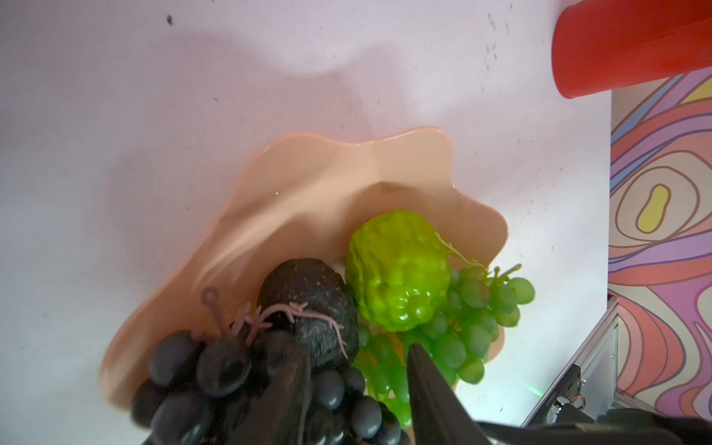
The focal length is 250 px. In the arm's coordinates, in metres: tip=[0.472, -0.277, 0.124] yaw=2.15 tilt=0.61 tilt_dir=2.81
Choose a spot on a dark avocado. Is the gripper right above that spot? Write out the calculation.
Dark avocado: at (308, 300)
Going straight down, the gripper lands at: (316, 314)
Offset right in the picture: about -0.002 m
Offset up in the picture: about 0.006 m
Picture right, in the arm's axes = (cos(yaw), sin(yaw)) = (cos(2.15), sin(2.15)) = (-0.547, 0.837)
Picture up, in the arm's axes = (-sin(yaw), cos(yaw)) = (-0.837, -0.547)
Move = offset right * picture right + offset up * picture up = -0.002 * (-0.547, 0.837) + 0.006 * (-0.837, -0.547) = (-0.004, -0.005) m
Target = tip + move = (0.472, -0.277) + (-0.004, -0.005) = (0.468, -0.282) m
Distance to move = sqrt((-0.004)^2 + (-0.005)^2) = 0.006 m
Lined up (within 0.02 m)? 0.006 < 0.02, so yes
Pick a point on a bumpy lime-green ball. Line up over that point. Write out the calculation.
Bumpy lime-green ball: at (397, 270)
Going straight down, the gripper lands at: (316, 314)
Offset right in the picture: about 0.047 m
Offset up in the picture: about 0.018 m
Picture right, in the arm's axes = (cos(yaw), sin(yaw)) = (cos(2.15), sin(2.15)) = (-0.547, 0.837)
Picture up, in the arm's axes = (-sin(yaw), cos(yaw)) = (-0.837, -0.547)
Move = offset right * picture right + offset up * picture up = 0.047 * (-0.547, 0.837) + 0.018 * (-0.837, -0.547) = (-0.041, 0.029) m
Target = tip + move = (0.472, -0.277) + (-0.041, 0.029) = (0.431, -0.248) m
Distance to move = sqrt((-0.041)^2 + 0.029^2) = 0.050 m
Lined up already (within 0.02 m)? 0.050 >= 0.02, so no
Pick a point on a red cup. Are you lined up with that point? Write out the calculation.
Red cup: at (631, 46)
Going straight down, the gripper lands at: (316, 314)
Offset right in the picture: about 0.343 m
Offset up in the picture: about 0.201 m
Picture right, in the arm's axes = (cos(yaw), sin(yaw)) = (cos(2.15), sin(2.15)) = (-0.547, 0.837)
Picture up, in the arm's axes = (-sin(yaw), cos(yaw)) = (-0.837, -0.547)
Move = offset right * picture right + offset up * picture up = 0.343 * (-0.547, 0.837) + 0.201 * (-0.837, -0.547) = (-0.356, 0.177) m
Target = tip + move = (0.472, -0.277) + (-0.356, 0.177) = (0.116, -0.100) m
Distance to move = sqrt((-0.356)^2 + 0.177^2) = 0.398 m
Lined up (within 0.02 m)? 0.398 >= 0.02, so no
